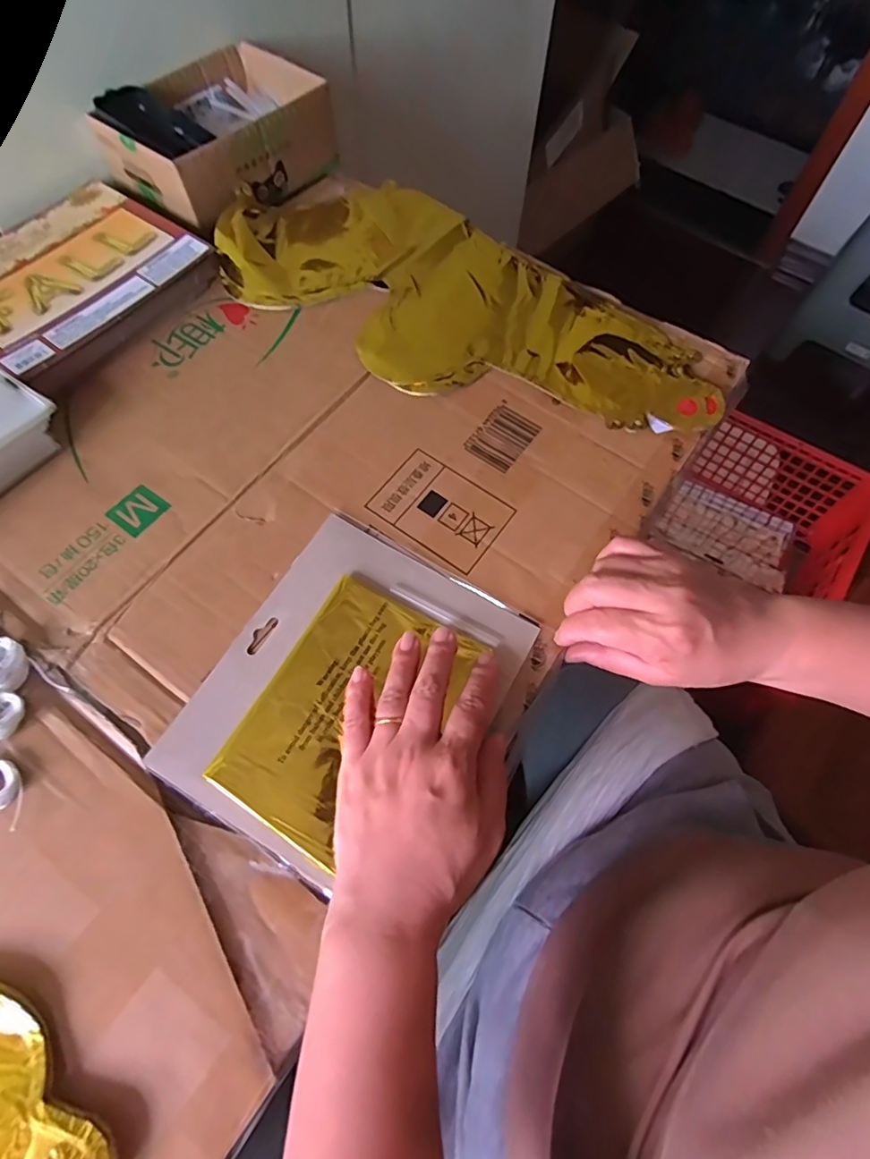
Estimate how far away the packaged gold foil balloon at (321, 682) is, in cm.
34.0
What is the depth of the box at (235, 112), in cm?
52.6
